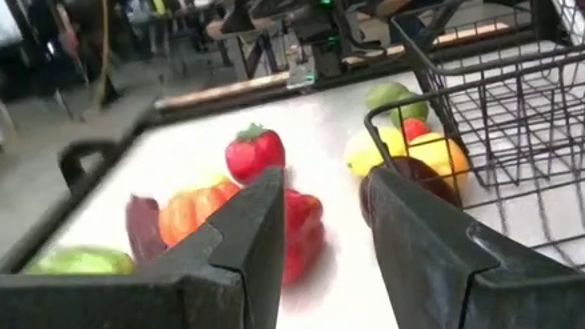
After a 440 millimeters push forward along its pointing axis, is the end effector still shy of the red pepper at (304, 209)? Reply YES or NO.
NO

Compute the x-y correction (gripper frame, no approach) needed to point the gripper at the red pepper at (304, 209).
right by 3 millimeters, down by 133 millimeters

